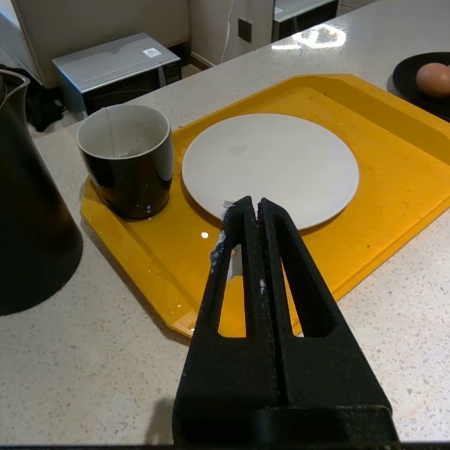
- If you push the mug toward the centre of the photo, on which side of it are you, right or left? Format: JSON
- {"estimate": "left"}
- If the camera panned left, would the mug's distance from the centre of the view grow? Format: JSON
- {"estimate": "no"}
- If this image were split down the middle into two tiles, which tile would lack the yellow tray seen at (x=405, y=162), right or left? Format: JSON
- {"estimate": "left"}
